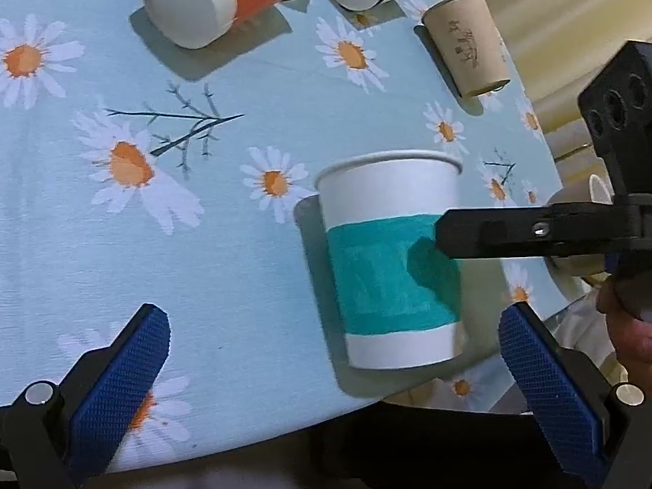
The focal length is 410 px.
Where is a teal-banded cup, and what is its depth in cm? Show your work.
Location: (385, 203)
Edge pixels: (388, 152), (391, 369)
Apparent size = √((391 − 388)² + (369 − 152)²) = 217 px
Actual size ≈ 9.2 cm
Depth = focal length × actual size / apparent size = 410 × 9.2 / 217 = 17.4 cm
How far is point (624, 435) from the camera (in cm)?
5.4
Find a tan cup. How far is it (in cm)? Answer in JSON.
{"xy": [462, 29], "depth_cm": 34.1}
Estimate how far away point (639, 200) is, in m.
0.116
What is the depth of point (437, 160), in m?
0.175
